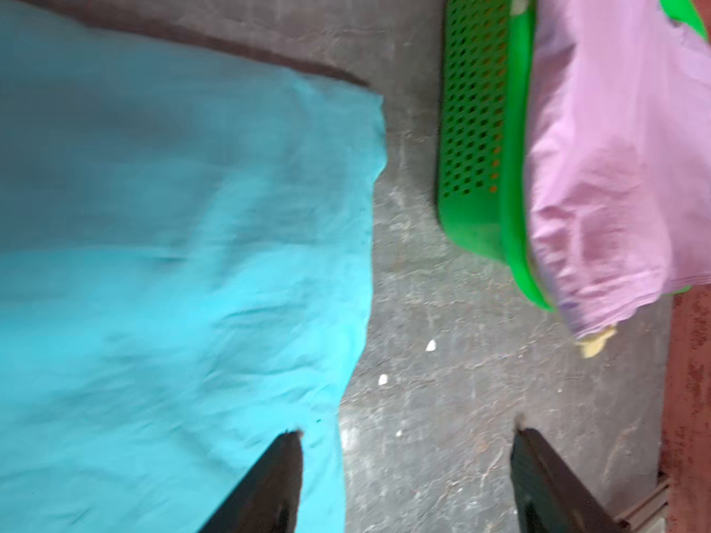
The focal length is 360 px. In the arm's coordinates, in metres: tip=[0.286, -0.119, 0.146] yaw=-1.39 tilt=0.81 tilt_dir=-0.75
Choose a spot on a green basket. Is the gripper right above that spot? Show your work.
Green basket: at (488, 41)
Going straight down, the gripper lands at: (271, 352)
Offset right in the image ≈ 0.124 m
Offset up in the image ≈ 0.163 m
Image right, in the arm's axes = (cos(yaw), sin(yaw)) = (cos(-1.39), sin(-1.39)) = (0.180, -0.984)
Image up, in the arm's axes = (-sin(yaw), cos(yaw)) = (0.984, 0.180)
Move = offset right × image right + offset up × image up = 0.124 × (0.180, -0.984) + 0.163 × (0.984, 0.180) = (0.183, -0.093) m
Target = tip + move = (0.286, -0.119) + (0.183, -0.093) = (0.469, -0.212) m
Length of the move = √(0.183² + (-0.093)²) = 0.205 m
Lined up (within 0.02 m)? 0.205 ≥ 0.02, so no
